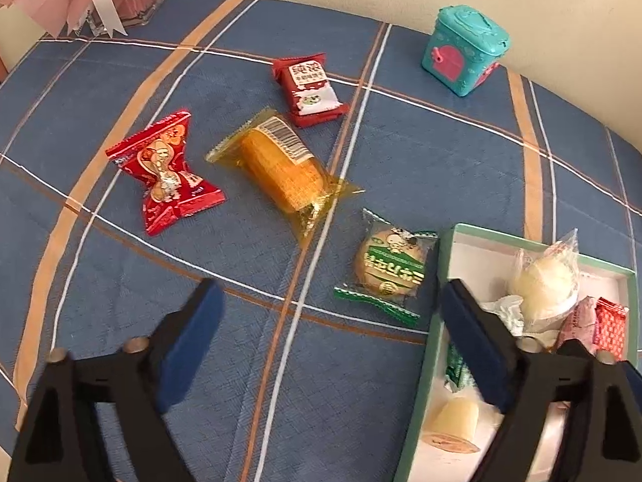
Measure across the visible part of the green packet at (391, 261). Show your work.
Physical size ≈ 6.2 cm
Opposite edges: (375, 306), (404, 229)
Size in the image = √((404 − 375)² + (306 − 229)²) = 82 px
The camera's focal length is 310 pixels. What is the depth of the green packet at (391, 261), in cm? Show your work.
Depth = focal length × physical size ÷ size in the image = 310 × 6.2 ÷ 82 = 23.4 cm
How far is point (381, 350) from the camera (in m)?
0.205
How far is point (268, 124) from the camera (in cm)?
23.2
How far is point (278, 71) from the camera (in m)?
0.287
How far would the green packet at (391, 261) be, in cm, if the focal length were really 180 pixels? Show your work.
Depth = focal length × physical size ÷ size in the image = 180 × 6.2 ÷ 82 = 13.6 cm
